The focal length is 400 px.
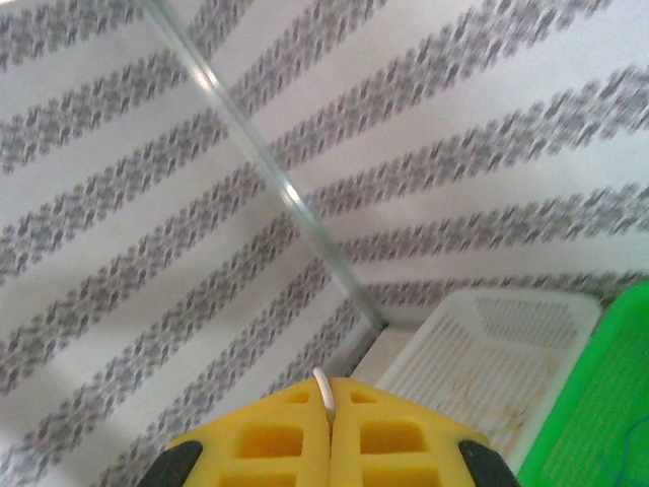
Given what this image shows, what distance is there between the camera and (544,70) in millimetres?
454

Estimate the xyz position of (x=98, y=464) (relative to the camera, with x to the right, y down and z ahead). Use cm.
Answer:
(-37.8, 36.2, 65.9)

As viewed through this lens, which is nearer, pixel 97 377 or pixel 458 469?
pixel 458 469

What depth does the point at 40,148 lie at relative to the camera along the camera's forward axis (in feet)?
2.133

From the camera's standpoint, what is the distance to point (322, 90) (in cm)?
67.7

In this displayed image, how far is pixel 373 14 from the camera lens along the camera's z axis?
53.8 centimetres

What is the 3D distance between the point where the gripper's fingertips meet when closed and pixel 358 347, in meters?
0.926

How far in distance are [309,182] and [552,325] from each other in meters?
0.525

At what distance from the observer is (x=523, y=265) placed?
647 mm

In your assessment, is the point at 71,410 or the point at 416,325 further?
the point at 416,325

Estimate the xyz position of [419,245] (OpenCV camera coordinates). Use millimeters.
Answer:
(183, -5, 771)

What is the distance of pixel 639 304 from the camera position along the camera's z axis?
504 mm

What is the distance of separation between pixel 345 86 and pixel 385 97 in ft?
0.250

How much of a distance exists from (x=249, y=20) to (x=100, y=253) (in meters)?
0.476

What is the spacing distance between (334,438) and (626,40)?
504mm

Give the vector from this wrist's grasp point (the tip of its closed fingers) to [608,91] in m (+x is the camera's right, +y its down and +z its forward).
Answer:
(0.308, -0.204, 0.335)

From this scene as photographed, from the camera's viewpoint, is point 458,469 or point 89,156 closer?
point 458,469

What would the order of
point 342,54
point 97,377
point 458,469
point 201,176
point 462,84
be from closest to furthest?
point 458,469 → point 462,84 → point 342,54 → point 97,377 → point 201,176

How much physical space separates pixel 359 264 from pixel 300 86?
1.378ft

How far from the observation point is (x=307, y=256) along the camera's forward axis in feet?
3.073

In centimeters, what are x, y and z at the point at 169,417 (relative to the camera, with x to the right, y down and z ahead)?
(-28.6, 31.3, 73.1)

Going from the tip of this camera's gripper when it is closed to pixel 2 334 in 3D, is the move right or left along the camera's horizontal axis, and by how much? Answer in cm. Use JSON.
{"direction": "left", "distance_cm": 49.3}

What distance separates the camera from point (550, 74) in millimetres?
453

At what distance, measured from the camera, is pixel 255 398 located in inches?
32.70

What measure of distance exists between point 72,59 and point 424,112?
0.609m

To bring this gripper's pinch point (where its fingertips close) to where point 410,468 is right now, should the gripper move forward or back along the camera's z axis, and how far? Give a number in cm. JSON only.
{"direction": "back", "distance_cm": 3.5}

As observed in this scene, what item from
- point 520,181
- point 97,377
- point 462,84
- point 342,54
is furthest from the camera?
point 97,377
